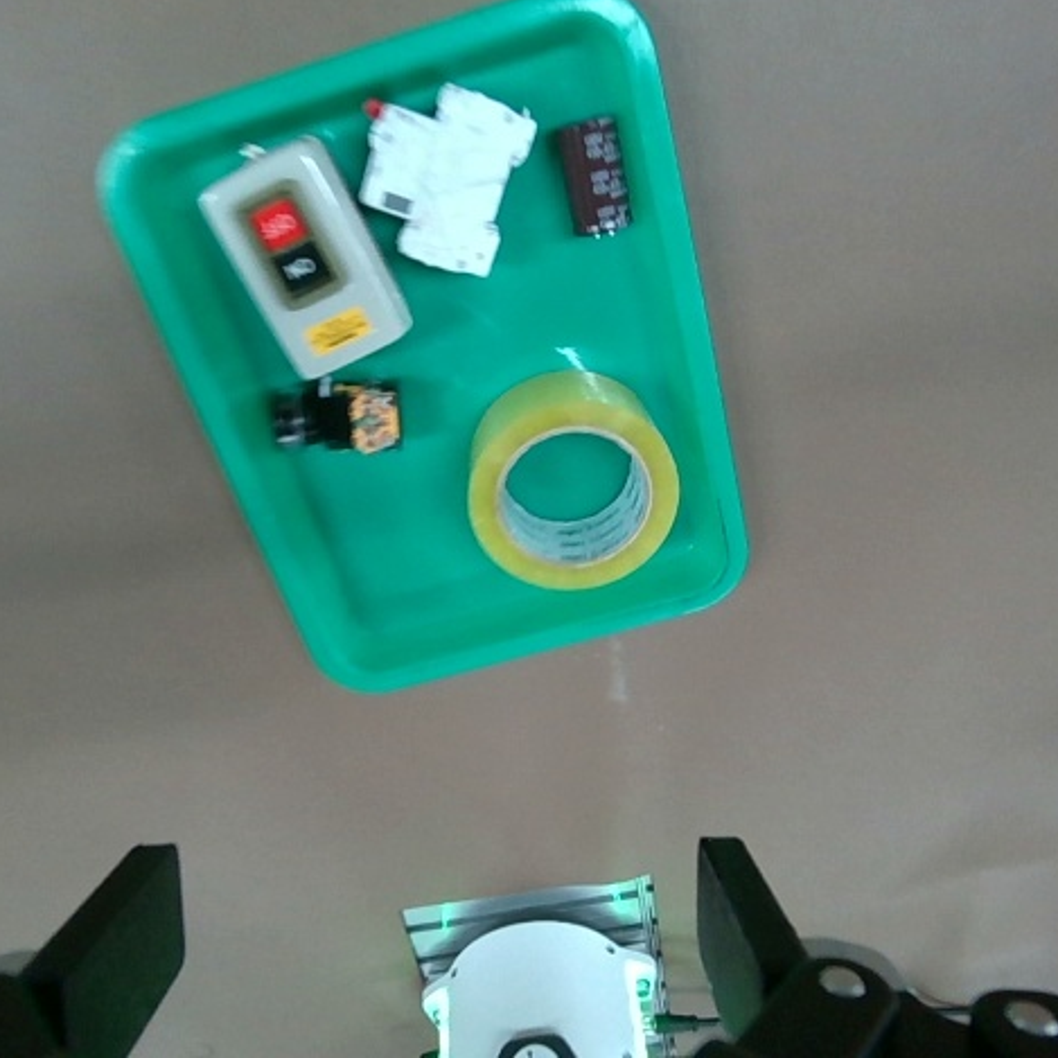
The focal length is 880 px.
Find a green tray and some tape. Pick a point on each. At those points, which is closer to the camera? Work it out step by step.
Green tray: pixel (398, 601), depth ≈ 54.2 cm
Tape: pixel (589, 551), depth ≈ 49.0 cm
Depths: 49.0 < 54.2
Answer: tape
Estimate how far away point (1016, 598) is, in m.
0.556
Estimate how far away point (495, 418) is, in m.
0.466
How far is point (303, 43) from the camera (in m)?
0.401
